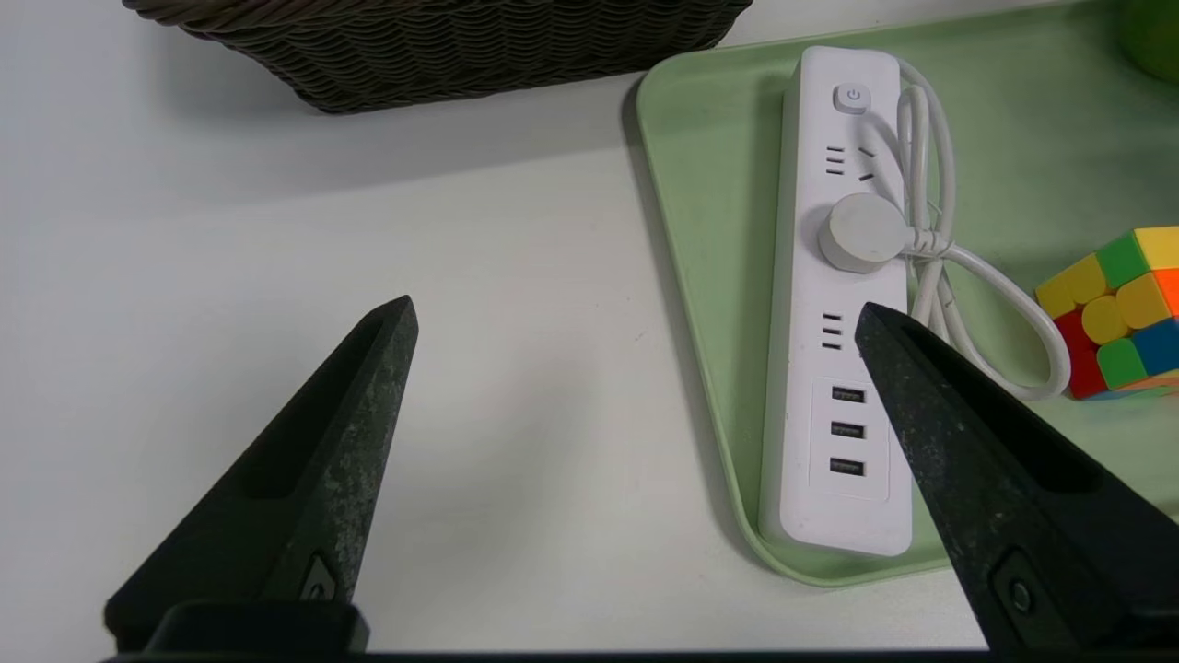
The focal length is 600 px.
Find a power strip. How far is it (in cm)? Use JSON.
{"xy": [836, 482], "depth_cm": 21.8}
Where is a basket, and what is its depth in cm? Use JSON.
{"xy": [366, 53], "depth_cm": 26.7}
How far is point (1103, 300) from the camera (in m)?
0.24
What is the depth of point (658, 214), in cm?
29.9
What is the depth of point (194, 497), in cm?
25.2
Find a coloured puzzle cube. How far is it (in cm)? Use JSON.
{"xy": [1111, 297], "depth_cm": 23.7}
